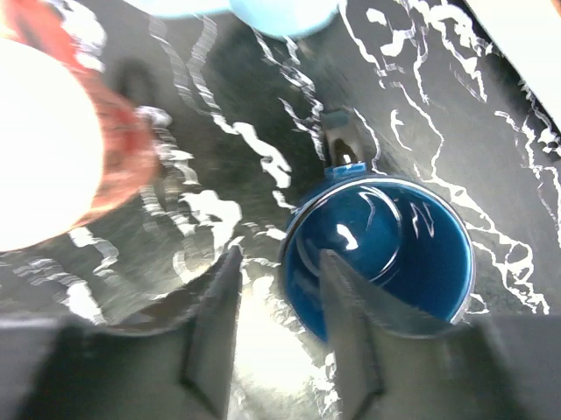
[request] Sweeping your eyes across this photo in one direction, from which side, left or right, should you start so that the light blue cup at column 277, row 17 is seen before the dark blue mug at column 396, row 232?
1: right
2: left
[reply] 2
[request] Were the photo reflected across its horizontal midline, where would the dark blue mug at column 396, row 232 end up, right or left?
1: right
2: left
[reply] 1
